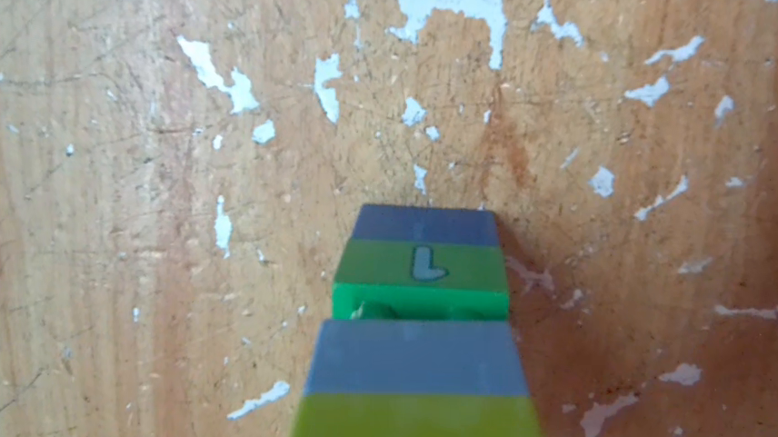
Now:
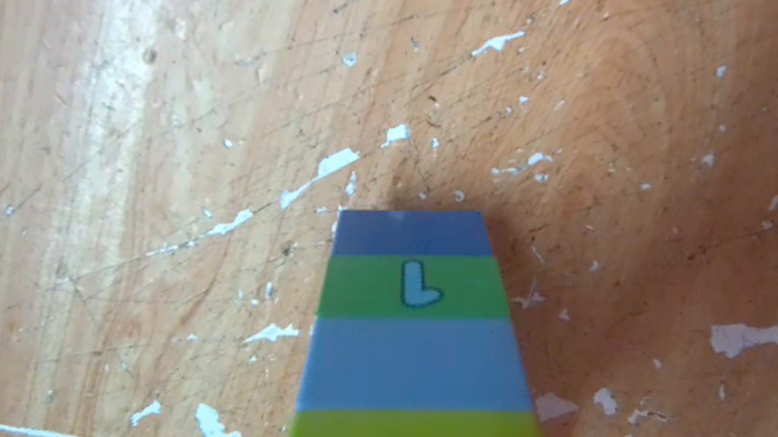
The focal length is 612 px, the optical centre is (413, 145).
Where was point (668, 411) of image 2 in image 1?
out of view
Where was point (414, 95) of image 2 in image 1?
out of view
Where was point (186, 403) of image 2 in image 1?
out of view
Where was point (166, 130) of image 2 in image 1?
out of view
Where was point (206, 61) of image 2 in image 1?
out of view
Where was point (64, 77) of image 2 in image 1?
out of view
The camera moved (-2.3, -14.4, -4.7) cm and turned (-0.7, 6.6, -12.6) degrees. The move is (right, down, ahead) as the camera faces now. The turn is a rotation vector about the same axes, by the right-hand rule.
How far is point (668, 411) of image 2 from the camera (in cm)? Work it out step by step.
In image 1: out of view, so can't triangulate
Depth ≈ 16.8 cm
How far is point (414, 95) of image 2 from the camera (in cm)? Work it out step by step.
In image 1: out of view, so can't triangulate
Depth ≈ 14.8 cm
